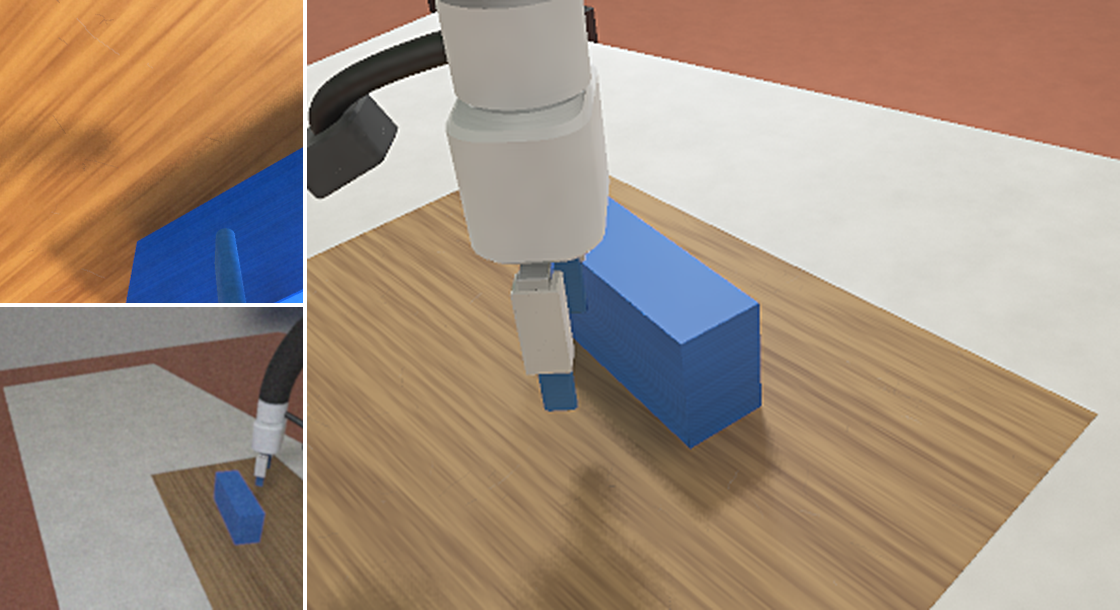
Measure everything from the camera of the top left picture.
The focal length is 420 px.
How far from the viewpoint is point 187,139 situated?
0.647 ft

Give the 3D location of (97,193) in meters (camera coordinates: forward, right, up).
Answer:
(0.215, -0.026, -0.021)

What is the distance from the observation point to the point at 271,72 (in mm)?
179

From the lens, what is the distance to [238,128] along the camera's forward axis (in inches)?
7.58

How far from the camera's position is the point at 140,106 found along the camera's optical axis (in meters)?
0.19

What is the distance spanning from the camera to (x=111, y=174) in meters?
0.21

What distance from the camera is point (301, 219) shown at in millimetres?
156

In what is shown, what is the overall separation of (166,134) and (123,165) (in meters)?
0.03

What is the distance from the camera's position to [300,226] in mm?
153

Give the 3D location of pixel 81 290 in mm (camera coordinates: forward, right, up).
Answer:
(245, -39, -79)

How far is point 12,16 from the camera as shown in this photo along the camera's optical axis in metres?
0.18

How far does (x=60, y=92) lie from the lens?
0.19 metres

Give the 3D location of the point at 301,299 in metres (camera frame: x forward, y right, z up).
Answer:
(0.131, 0.048, -0.047)
